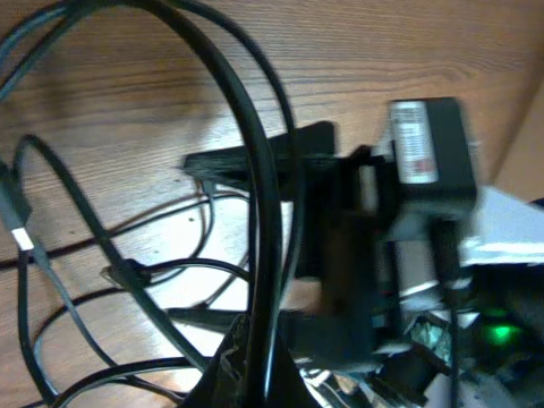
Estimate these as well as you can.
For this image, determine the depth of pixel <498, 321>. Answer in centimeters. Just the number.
21.3
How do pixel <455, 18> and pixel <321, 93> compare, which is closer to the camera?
pixel <321, 93>
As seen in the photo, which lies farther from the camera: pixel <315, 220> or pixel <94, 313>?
pixel <94, 313>
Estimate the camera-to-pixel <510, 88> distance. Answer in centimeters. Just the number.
62.8
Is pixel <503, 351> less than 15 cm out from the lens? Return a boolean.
false
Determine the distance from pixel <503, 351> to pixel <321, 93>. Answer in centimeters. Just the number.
22.3
